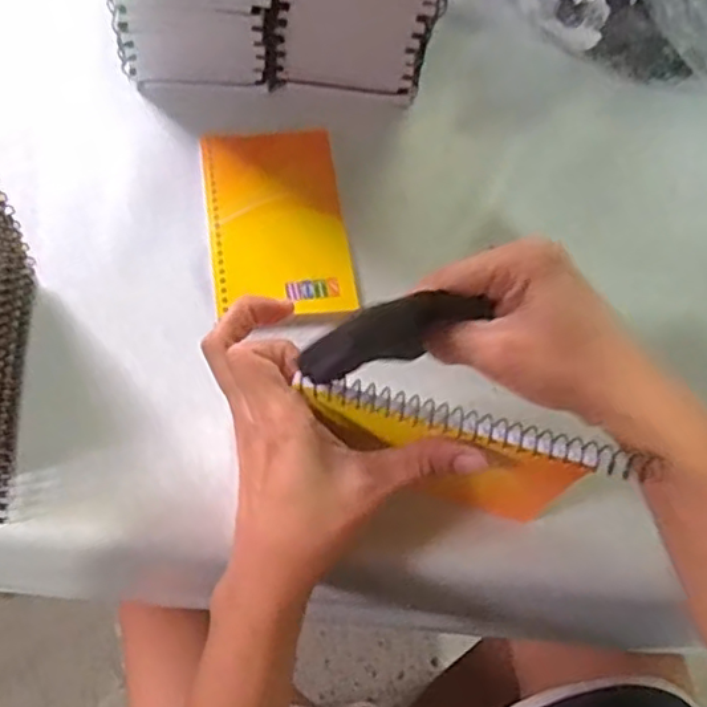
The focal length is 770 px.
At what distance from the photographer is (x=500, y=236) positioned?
1.592 ft

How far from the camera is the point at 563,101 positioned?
545 mm

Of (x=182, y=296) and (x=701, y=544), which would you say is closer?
(x=701, y=544)

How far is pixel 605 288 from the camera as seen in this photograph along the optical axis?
0.478m

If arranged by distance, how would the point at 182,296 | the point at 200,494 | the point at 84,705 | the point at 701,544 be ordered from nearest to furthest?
the point at 701,544, the point at 200,494, the point at 182,296, the point at 84,705

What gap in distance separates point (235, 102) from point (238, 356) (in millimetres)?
238

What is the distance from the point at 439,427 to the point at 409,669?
34.89 inches

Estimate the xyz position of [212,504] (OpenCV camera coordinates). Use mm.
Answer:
(-73, 77, 380)

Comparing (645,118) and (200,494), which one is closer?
(200,494)

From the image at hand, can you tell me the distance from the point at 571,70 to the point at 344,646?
84.7cm

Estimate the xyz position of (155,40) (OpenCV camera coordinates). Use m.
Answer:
(-0.123, -0.190, 0.470)

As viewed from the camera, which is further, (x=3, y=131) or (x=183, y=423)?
(x=3, y=131)

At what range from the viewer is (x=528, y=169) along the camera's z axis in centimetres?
51.4

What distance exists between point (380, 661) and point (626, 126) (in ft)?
2.755

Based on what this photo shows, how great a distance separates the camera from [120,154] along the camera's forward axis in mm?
472

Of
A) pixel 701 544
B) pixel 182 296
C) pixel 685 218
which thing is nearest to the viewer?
pixel 701 544

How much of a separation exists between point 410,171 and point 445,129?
0.046m

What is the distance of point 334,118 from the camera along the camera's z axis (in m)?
0.502

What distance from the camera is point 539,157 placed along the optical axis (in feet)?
1.707

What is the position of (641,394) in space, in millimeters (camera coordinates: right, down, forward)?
(113, 18, 333)

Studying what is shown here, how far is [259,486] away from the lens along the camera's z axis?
1.094ft

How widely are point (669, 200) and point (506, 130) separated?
10.8 cm

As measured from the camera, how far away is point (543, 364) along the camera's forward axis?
33.4 cm
